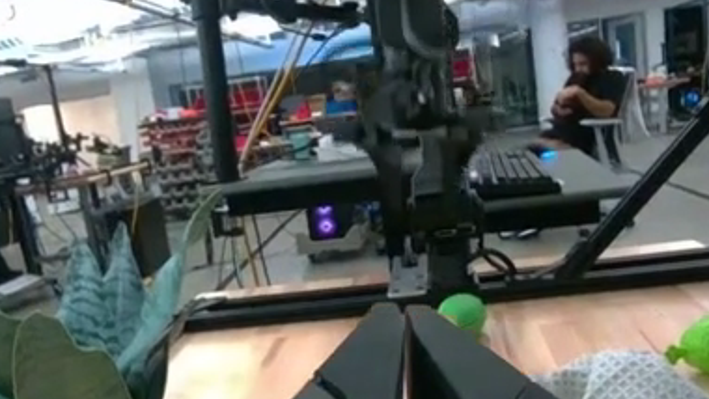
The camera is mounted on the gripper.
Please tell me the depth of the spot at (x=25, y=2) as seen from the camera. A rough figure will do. 4.5 m
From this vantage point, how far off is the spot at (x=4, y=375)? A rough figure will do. 0.3 m
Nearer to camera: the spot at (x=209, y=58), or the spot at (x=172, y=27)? the spot at (x=209, y=58)
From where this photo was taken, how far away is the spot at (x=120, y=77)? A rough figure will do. 4.7 m
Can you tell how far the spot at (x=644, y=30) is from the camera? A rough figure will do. 4.6 m
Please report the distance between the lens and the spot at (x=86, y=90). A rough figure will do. 4.7 m
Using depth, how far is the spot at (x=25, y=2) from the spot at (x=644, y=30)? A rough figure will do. 4.6 m
